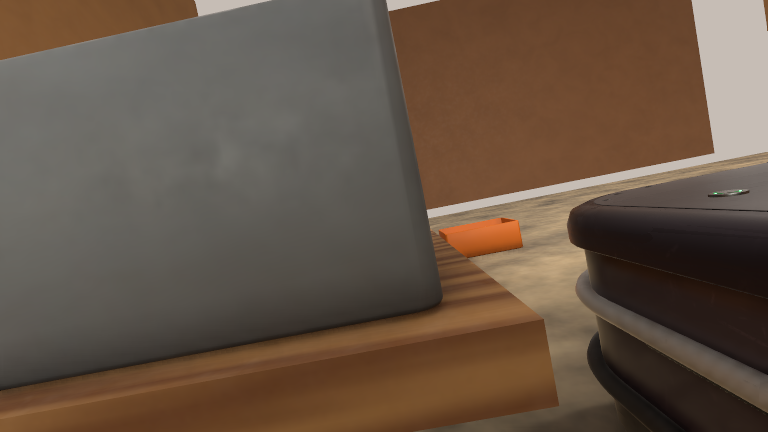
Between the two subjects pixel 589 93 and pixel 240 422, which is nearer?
pixel 240 422

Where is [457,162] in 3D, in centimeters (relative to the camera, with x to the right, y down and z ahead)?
(125.6, -91.4, 579.3)

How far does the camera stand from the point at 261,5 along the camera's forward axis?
0.870 feet

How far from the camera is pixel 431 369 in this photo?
0.226 m

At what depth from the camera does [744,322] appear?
0.634ft

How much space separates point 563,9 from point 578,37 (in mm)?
524

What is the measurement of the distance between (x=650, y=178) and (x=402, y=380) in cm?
423.2

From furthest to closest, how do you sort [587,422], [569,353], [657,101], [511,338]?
1. [657,101]
2. [569,353]
3. [587,422]
4. [511,338]

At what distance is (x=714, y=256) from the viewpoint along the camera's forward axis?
0.190 m

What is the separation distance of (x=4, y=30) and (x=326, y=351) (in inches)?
121.46

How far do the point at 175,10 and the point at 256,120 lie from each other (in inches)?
196.02

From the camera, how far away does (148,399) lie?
0.761 ft

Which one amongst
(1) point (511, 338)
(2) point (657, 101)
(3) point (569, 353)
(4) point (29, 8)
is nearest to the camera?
(1) point (511, 338)

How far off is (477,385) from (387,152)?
0.179 m

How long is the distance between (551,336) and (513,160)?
18.322ft

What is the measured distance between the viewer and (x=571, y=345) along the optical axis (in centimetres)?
60.0

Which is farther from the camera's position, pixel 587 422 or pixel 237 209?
pixel 587 422

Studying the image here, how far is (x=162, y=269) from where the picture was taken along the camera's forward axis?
278mm

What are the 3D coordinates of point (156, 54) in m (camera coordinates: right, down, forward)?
(-0.181, -0.128, 0.269)

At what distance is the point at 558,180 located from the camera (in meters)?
5.769

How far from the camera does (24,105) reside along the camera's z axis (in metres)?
0.274

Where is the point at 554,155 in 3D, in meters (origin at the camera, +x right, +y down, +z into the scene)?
(2.891, -1.026, 5.749)

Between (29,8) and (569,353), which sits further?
(29,8)
